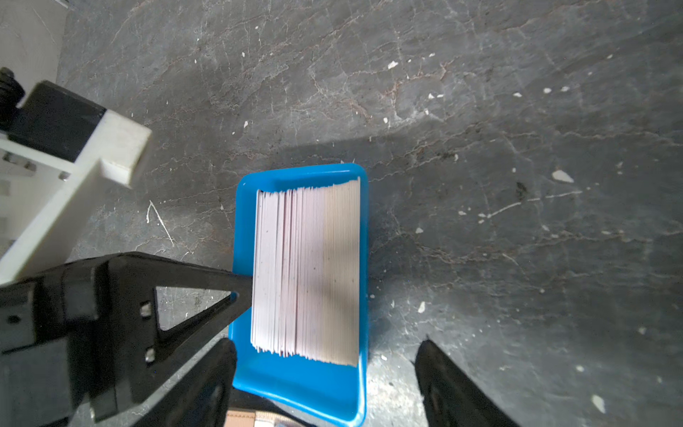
* **remaining fingertip advance to the cards seen at 306,273:** 3.9 centimeters.
* **the cards seen at 306,273 offset left or right of the jaws:** 1.3 centimeters to the left.
* **wrist cam up-down from the gripper's centerline to the cards seen at 306,273:** 0.4 centimeters up.
